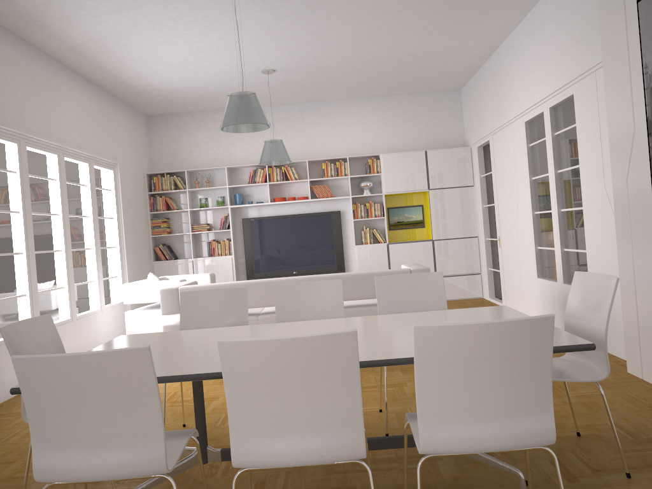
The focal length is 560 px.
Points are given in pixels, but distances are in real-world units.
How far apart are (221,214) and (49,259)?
12.3 ft

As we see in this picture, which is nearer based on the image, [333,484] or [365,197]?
[333,484]

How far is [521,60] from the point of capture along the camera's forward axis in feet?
21.7

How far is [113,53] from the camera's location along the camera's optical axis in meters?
6.47

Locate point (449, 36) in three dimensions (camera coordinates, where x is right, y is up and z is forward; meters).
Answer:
(1.48, 2.36, 6.80)

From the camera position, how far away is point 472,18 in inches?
247

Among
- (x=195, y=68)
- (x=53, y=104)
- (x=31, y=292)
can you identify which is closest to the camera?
(x=31, y=292)

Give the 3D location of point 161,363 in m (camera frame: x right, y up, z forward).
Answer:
(-0.75, -0.60, 2.57)

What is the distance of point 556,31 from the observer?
5546mm

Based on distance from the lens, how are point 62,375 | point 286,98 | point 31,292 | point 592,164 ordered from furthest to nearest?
point 286,98
point 31,292
point 592,164
point 62,375

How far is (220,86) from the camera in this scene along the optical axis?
8.17 meters

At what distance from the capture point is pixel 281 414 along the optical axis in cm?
194

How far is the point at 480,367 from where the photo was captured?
1.90 metres

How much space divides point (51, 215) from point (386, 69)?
476 cm

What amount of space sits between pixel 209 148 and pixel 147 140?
41.1 inches

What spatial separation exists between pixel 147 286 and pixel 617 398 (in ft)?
16.9

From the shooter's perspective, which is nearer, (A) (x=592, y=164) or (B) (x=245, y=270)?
(A) (x=592, y=164)

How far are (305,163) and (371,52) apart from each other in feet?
9.10

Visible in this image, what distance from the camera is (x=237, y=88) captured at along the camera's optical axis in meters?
8.35

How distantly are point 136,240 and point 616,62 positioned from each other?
687 centimetres

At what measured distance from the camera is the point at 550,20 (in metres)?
5.68

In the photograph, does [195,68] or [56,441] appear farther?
[195,68]

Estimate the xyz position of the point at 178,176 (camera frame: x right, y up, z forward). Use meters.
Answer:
(-2.47, 0.94, 9.47)
